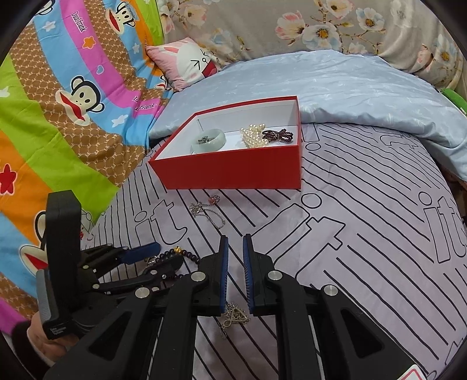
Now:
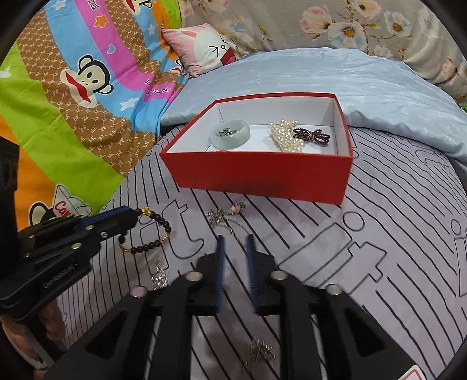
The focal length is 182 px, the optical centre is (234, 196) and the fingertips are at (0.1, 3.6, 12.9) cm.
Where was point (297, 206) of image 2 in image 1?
[261, 194]
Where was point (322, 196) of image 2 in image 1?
[283, 183]
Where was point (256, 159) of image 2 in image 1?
[227, 158]
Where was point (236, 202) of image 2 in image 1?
[212, 195]
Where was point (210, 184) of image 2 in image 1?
[192, 184]
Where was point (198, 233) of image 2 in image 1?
[182, 223]
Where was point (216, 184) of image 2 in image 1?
[196, 184]
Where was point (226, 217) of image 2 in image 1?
[204, 208]
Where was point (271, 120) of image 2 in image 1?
[242, 126]
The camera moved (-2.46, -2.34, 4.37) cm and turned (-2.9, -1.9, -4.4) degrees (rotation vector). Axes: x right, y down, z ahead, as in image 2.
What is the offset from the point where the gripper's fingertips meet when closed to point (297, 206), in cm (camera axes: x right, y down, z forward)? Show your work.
Same point in image 1: (261, 194)
Lens distortion: too large to triangulate
Estimated depth ~ 19.1 cm
Right of the camera ~ 6.9 cm
Down from the camera ~ 1.1 cm
Offset = (right, down, depth) - fingertips = (6.9, 1.1, 19.1) - (0.1, 3.6, 12.9) = (6.8, -2.5, 6.2) cm
Would closing now pinch that exact spot? no
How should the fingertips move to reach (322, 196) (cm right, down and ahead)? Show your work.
Same point in image 1: (283, 183)
Lens distortion: too large to triangulate
Estimated depth ~ 17.7 cm
Right of the camera ~ 9.3 cm
Down from the camera ~ 0.0 cm
Offset = (right, down, depth) - fingertips = (9.3, 0.0, 17.7) - (0.1, 3.6, 12.9) = (9.2, -3.6, 4.8) cm
Would closing now pinch that exact spot? no
